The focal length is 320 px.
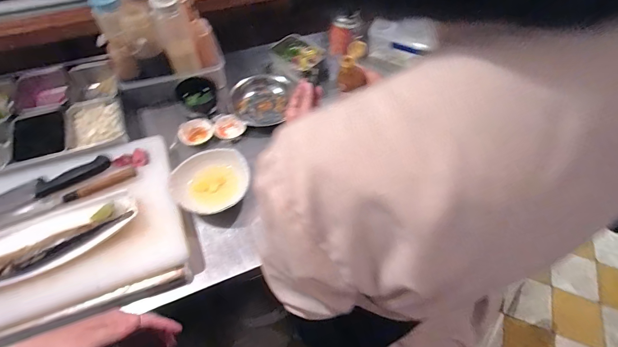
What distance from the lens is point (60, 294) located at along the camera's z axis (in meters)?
0.520

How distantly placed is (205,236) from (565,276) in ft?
4.701

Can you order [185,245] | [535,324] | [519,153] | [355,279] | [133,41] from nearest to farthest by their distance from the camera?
[519,153] → [355,279] → [185,245] → [133,41] → [535,324]

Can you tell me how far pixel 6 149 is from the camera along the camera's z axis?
71.0cm

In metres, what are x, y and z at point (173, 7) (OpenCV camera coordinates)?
(-0.281, -0.346, 0.669)

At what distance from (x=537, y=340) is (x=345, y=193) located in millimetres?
1478

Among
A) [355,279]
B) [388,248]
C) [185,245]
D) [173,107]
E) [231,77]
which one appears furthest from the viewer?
[231,77]

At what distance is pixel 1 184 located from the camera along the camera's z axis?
607mm

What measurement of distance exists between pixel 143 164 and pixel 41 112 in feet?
0.893

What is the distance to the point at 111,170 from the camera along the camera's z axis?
2.071 feet

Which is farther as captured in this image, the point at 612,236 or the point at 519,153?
the point at 612,236

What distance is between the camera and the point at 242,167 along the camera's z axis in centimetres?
66.6

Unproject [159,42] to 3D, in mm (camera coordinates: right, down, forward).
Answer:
(-321, -282, 692)

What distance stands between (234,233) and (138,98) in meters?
0.412

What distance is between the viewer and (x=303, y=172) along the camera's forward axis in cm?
20.2

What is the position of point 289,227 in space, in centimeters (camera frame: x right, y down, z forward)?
(-1.3, 3.6, 21.3)

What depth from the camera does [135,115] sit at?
777mm

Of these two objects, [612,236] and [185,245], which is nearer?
[185,245]

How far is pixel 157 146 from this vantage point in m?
0.678

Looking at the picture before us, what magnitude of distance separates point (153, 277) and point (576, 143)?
59.6 cm

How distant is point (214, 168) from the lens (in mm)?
665

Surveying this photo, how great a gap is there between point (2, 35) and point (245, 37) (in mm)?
539
